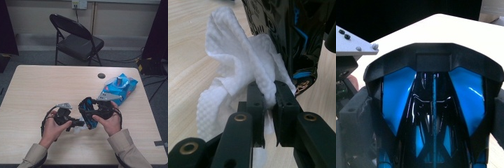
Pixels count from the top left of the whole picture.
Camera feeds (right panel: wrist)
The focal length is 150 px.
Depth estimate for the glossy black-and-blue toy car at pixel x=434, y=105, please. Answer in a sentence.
Seen from the camera, the glossy black-and-blue toy car at pixel x=434, y=105 lies at a depth of 2.9 inches.
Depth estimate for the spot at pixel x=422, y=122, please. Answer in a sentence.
Seen from the camera, the spot at pixel x=422, y=122 lies at a depth of 2.9 inches.
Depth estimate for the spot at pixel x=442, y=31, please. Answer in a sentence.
Seen from the camera, the spot at pixel x=442, y=31 lies at a depth of 18.6 inches.
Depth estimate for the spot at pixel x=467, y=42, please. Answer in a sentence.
Seen from the camera, the spot at pixel x=467, y=42 lies at a depth of 15.6 inches.
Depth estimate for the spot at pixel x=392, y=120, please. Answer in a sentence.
Seen from the camera, the spot at pixel x=392, y=120 lies at a depth of 2.9 inches.
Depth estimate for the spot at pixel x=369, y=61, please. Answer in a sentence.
Seen from the camera, the spot at pixel x=369, y=61 lies at a depth of 16.3 inches.
